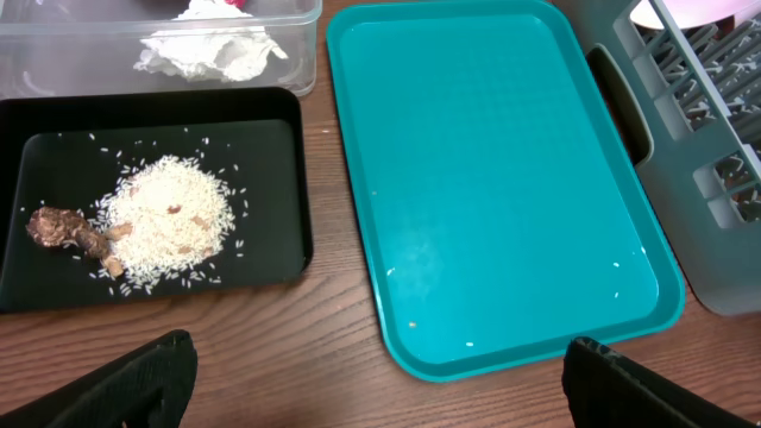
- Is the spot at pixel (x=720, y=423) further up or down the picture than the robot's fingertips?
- Down
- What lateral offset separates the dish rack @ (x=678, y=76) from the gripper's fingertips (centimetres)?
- 29.6 centimetres right
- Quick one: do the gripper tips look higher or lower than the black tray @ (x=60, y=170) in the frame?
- Lower
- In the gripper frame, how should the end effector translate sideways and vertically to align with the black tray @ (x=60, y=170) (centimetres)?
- 29.4 centimetres left, 4.5 centimetres down
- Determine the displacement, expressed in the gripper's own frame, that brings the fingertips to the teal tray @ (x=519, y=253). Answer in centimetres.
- 13.5 centimetres right, 12.8 centimetres down, 25.3 centimetres forward
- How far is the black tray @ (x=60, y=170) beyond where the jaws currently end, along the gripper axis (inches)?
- Approximately 10.2 inches
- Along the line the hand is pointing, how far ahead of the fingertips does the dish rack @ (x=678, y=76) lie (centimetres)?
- Approximately 33.3 centimetres
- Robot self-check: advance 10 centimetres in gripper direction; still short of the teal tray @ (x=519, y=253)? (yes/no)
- Yes
